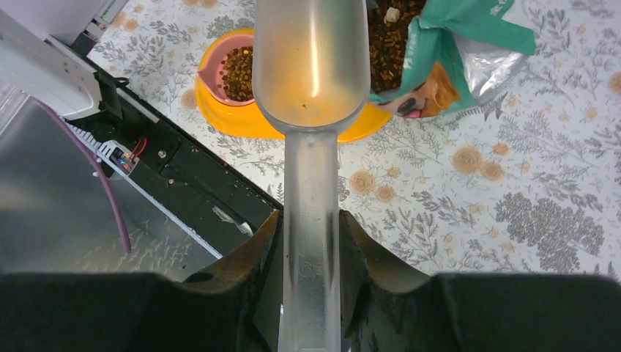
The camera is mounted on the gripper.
(1) Is point 554,177 less than 0.3 metres out from the lens?
Solution: Nope.
(2) How far back from the empty scoop @ 310,59 is point 197,158 along the optical axis?
Solution: 0.445 metres.
(3) Of point 416,215 and point 47,45, which is a longer way from the camera?
Solution: Point 416,215.
(4) Compute the depth of point 403,257 in camera coordinates.
Solution: 0.506 metres.
